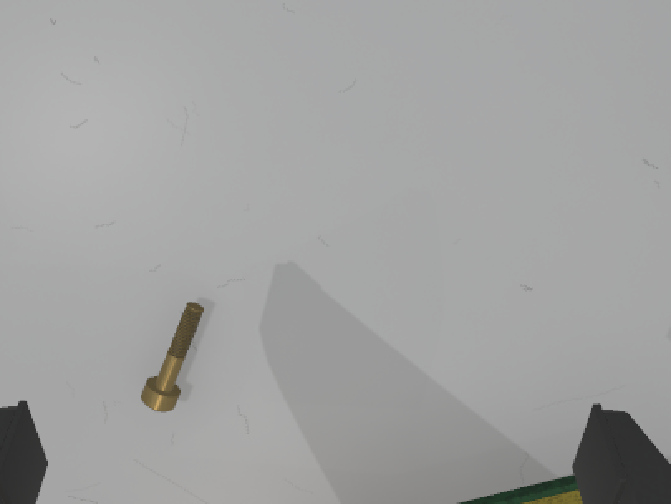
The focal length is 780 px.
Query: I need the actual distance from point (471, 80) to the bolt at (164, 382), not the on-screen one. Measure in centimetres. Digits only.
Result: 11.0
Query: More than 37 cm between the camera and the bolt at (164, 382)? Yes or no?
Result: No
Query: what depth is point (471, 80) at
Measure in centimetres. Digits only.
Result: 19.1
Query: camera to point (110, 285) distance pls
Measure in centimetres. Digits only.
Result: 20.8
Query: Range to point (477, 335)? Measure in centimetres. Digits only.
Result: 20.6
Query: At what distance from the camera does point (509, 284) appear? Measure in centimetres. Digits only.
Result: 20.3
